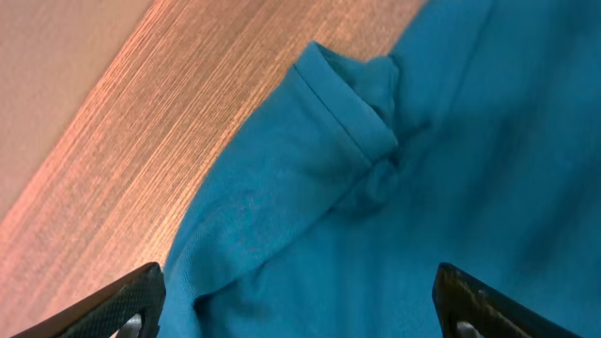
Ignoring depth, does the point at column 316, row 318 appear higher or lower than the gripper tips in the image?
In the image, the point at column 316, row 318 appears lower than the gripper tips.

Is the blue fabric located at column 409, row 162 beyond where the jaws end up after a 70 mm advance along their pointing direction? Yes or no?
yes

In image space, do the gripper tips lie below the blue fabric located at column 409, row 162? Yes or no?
Yes.

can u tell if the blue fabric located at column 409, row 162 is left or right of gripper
Easy: right.

